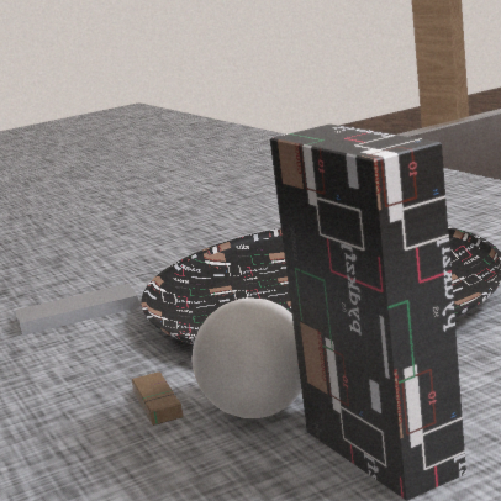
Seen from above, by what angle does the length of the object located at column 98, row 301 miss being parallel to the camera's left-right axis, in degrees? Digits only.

19

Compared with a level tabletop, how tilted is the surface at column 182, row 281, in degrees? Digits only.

24

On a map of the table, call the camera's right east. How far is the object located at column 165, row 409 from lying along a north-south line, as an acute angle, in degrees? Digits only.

17

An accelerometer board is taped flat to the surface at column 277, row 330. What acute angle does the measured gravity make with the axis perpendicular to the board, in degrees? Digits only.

48

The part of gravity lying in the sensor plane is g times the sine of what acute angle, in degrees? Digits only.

73

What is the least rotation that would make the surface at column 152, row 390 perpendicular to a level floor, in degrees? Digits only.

90

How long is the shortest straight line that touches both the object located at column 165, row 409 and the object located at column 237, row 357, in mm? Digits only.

17

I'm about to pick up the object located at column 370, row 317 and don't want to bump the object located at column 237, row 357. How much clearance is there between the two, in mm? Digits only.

8

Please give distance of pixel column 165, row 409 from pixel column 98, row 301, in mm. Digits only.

204

